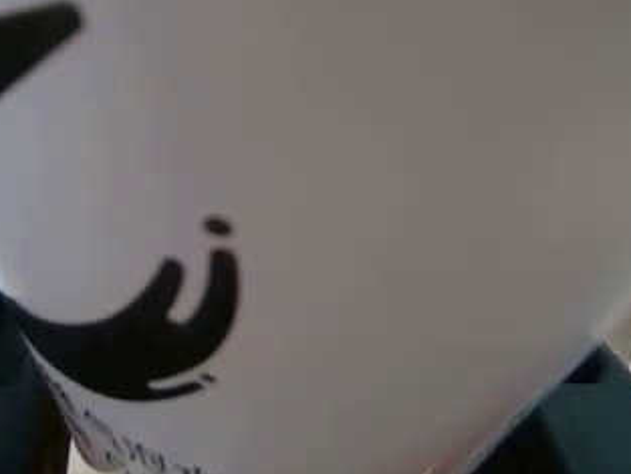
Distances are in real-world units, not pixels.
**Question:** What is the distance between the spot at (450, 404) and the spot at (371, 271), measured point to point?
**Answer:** 2.0cm

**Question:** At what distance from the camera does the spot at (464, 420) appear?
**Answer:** 6.8cm

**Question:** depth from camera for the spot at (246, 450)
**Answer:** 6.7cm

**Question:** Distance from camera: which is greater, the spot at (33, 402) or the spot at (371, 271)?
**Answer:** The spot at (33, 402)

